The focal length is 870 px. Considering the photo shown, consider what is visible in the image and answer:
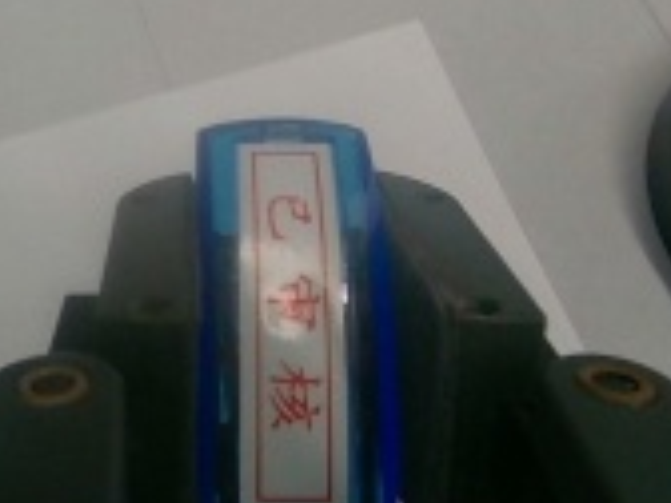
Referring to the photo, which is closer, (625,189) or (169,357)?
(169,357)

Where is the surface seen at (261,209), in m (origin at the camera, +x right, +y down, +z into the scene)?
(-0.008, -0.004, 0.087)

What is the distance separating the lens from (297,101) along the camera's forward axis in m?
0.16

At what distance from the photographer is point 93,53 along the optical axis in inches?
6.20

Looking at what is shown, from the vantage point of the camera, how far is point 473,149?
15.9 cm

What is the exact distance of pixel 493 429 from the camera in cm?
7.9

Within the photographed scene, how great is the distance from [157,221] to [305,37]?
0.08m

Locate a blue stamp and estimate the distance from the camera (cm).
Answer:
(293,341), 8.4 cm

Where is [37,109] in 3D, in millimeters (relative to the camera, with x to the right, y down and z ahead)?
(-55, -26, 153)

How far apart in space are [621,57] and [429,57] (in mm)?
36

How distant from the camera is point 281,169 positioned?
8.9cm

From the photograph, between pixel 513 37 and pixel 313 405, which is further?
pixel 513 37

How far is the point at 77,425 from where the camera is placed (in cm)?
6.4

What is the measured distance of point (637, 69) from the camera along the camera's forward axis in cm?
16.9

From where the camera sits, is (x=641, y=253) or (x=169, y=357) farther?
(x=641, y=253)

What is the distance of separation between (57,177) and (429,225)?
0.271ft

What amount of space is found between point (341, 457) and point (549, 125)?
9.7 centimetres

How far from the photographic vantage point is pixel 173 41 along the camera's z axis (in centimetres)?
16.0
